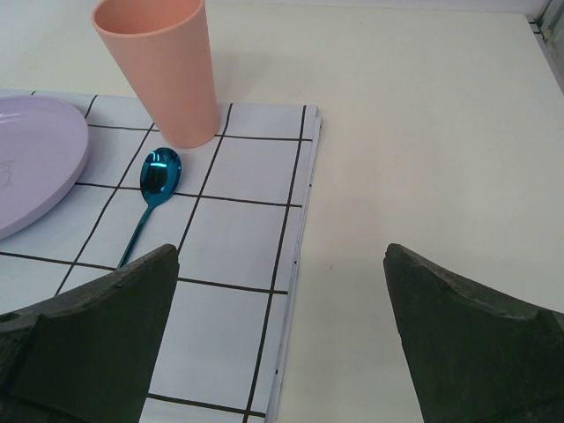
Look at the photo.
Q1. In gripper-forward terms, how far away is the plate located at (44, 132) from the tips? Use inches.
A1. Roughly 8.7 in.

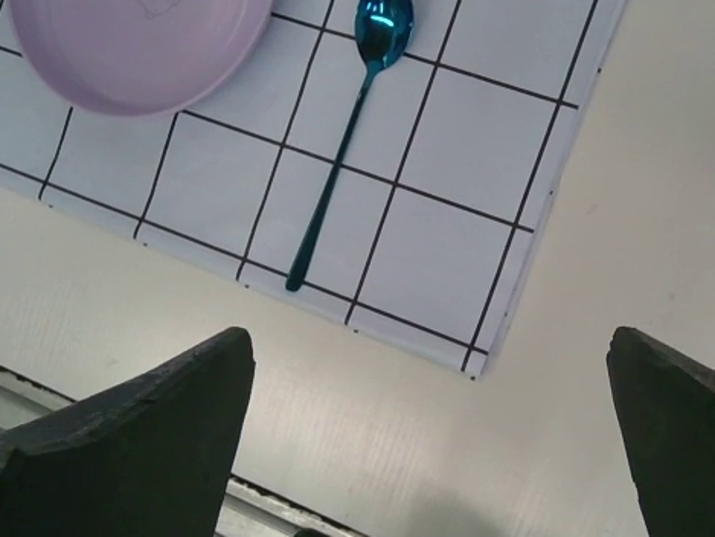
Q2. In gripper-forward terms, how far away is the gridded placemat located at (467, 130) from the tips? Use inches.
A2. Roughly 9.0 in.

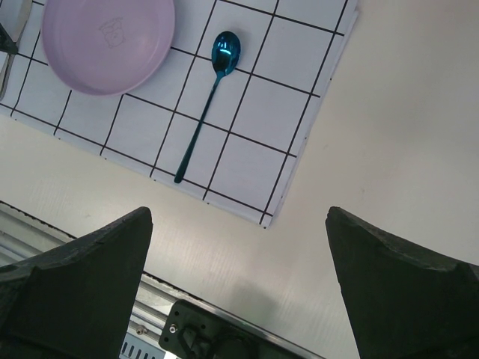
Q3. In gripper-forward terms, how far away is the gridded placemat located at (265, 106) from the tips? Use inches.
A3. Roughly 9.2 in.

